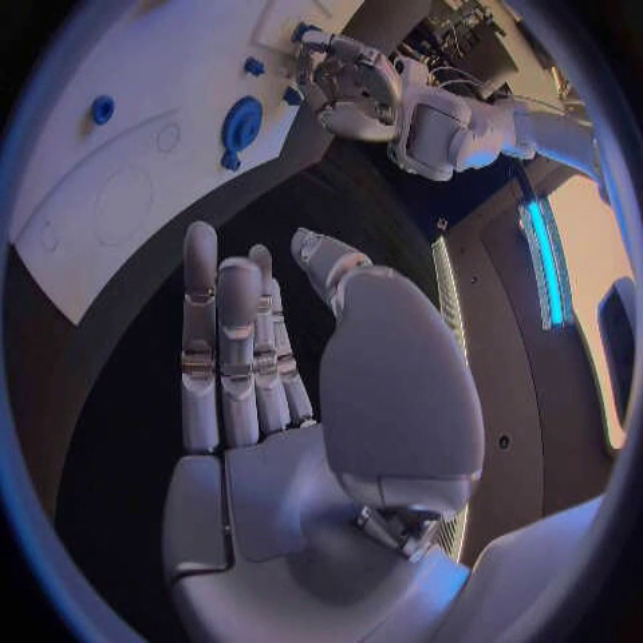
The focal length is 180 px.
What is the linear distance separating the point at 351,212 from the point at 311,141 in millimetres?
741

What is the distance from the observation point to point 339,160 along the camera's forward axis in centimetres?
119.1

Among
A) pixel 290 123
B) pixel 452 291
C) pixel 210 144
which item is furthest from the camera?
pixel 452 291

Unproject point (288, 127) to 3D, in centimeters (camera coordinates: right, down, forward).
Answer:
(-5.1, -28.9, 26.1)

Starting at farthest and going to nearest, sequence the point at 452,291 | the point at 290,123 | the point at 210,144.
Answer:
the point at 452,291, the point at 290,123, the point at 210,144

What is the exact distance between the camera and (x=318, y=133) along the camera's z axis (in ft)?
1.283

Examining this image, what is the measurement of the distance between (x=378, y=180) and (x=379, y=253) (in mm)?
802

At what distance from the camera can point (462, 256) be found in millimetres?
1431

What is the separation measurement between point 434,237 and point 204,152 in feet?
7.901

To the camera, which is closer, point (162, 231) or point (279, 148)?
point (162, 231)

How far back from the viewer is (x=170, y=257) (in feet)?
0.684

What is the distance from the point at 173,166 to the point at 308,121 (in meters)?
0.319

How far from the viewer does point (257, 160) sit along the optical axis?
0.255 m

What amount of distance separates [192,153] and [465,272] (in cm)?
198.8

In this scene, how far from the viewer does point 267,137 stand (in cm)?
23.1

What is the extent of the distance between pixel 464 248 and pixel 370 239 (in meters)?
1.245

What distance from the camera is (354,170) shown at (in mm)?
1262

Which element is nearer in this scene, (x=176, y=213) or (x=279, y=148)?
(x=176, y=213)

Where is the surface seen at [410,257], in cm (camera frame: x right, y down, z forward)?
(80.1, -42.6, 136.9)

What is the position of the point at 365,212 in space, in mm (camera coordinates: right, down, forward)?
(348, -616, 1164)

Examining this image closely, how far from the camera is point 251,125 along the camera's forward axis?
0.508ft

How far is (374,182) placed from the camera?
4.547ft
